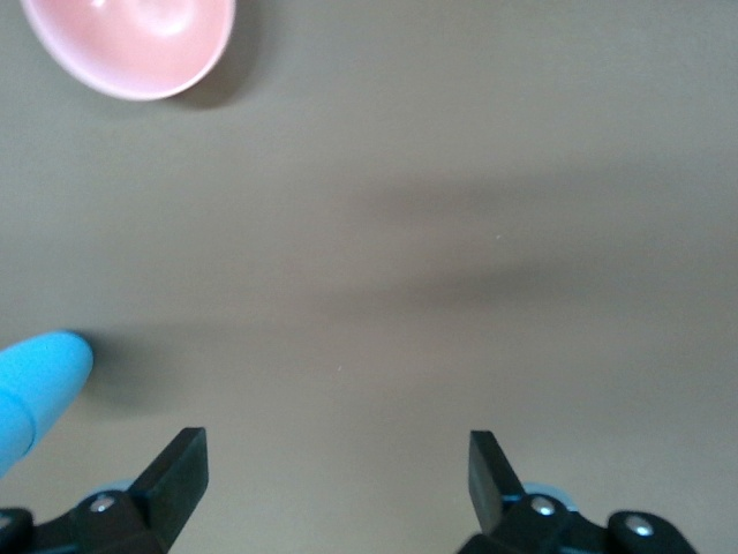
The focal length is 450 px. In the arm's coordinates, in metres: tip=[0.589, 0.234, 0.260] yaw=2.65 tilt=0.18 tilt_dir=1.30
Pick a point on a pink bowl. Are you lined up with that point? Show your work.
Pink bowl: at (132, 49)
Where the gripper would land: (346, 261)
Gap right in the image ≈ -0.159 m
Gap up in the image ≈ 0.176 m
Image right, in the arm's axes = (cos(yaw), sin(yaw)) = (cos(2.65), sin(2.65)) = (-0.882, 0.472)
Image up, in the arm's axes = (-sin(yaw), cos(yaw)) = (-0.472, -0.882)
Move = gap right × image right + gap up × image up = -0.159 × (-0.882, 0.472) + 0.176 × (-0.472, -0.882) = (0.057, -0.230) m
New position = tip + move = (0.589, 0.234) + (0.057, -0.230) = (0.646, 0.004) m
Distance to move = √(0.057² + (-0.230)²) = 0.237 m
Lined up (within 0.02 m)? 0.237 ≥ 0.02, so no
